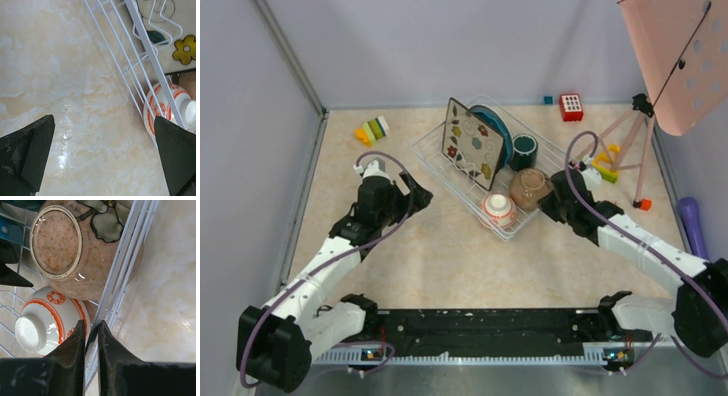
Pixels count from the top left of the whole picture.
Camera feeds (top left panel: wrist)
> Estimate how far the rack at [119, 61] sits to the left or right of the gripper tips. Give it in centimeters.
I'd say 2.9 cm right.
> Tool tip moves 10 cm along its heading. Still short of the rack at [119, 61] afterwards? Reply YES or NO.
YES.
